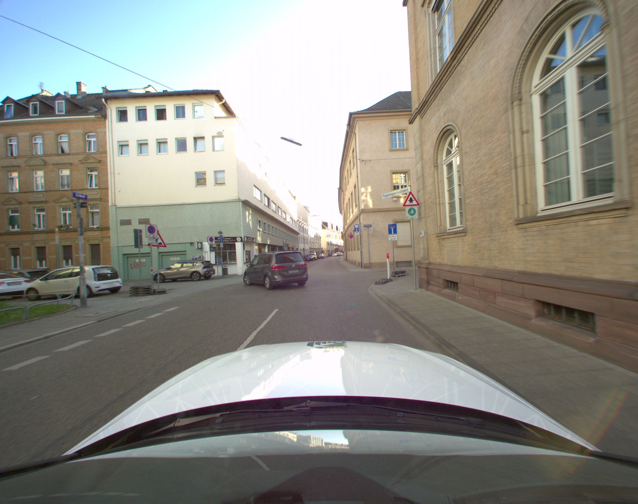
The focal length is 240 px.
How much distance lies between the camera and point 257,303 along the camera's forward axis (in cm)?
723

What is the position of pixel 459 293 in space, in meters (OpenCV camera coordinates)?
(3.38, 1.06, 5.92)

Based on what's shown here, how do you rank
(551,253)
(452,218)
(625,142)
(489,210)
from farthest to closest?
(452,218) → (489,210) → (551,253) → (625,142)

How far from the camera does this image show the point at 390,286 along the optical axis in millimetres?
9721

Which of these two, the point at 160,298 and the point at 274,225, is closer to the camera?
the point at 160,298

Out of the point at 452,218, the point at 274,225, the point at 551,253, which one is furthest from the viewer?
the point at 274,225

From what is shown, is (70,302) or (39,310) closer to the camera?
(39,310)

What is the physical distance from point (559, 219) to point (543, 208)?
2.08ft

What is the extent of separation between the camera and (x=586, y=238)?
3.02m

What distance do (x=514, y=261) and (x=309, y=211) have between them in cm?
7037

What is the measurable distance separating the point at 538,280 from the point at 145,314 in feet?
30.2

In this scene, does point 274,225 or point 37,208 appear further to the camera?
point 274,225

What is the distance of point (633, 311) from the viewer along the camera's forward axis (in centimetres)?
251

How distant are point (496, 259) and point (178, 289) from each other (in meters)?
13.5

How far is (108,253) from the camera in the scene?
20.5 m

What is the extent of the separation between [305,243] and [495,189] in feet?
199

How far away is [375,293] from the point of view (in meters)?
8.51

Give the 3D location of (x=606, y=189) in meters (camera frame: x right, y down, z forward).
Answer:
(3.28, -0.70, 2.77)

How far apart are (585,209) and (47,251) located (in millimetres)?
32468

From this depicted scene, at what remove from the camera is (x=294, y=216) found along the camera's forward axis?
172 ft

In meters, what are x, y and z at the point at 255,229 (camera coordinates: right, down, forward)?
(-6.79, -2.07, 23.89)

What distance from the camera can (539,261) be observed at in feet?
12.2

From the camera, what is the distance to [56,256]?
20.7m
